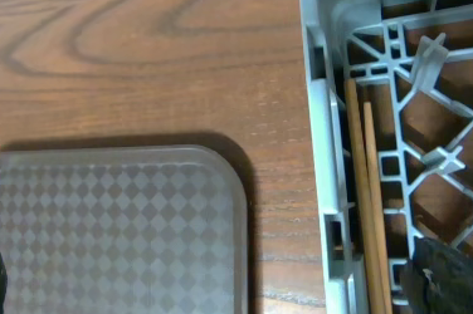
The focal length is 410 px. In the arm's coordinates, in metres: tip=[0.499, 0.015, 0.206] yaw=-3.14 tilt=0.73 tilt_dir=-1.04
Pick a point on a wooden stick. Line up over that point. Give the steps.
Wooden stick: at (351, 99)
Going straight down, the gripper lands at: (324, 228)
Gap right in the image ≈ 0.025 m
Gap up in the image ≈ 0.086 m
Image right, in the arm's axes = (cos(yaw), sin(yaw)) = (cos(-3.14), sin(-3.14)) = (-1.000, -0.002)
Image up, in the arm's axes = (-sin(yaw), cos(yaw)) = (0.002, -1.000)
Move = gap right × image right + gap up × image up = 0.025 × (-1.000, -0.002) + 0.086 × (0.002, -1.000) = (-0.025, -0.086) m
Target = tip + move = (0.499, 0.015) + (-0.025, -0.086) = (0.474, -0.071) m
Length of the move = √((-0.025)² + (-0.086)²) = 0.090 m
Lined up to begin with (within 0.02 m)? 0.090 ≥ 0.02, so no
